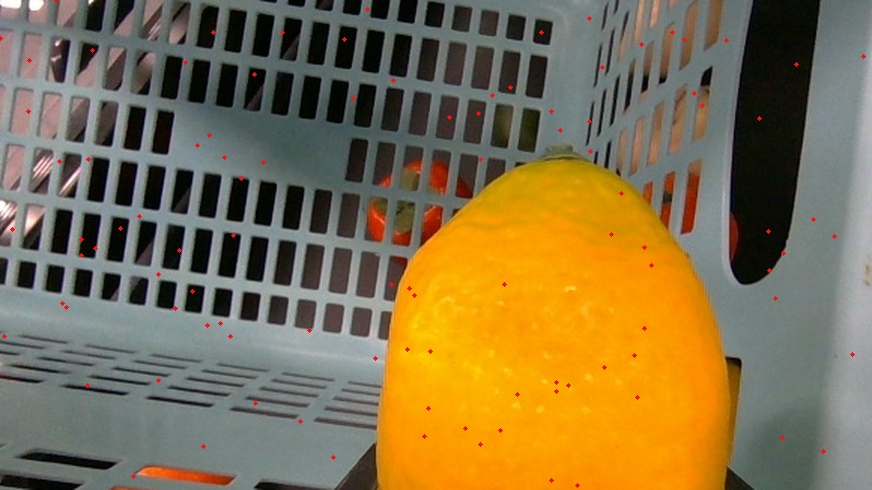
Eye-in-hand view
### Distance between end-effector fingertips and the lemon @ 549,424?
4 centimeters

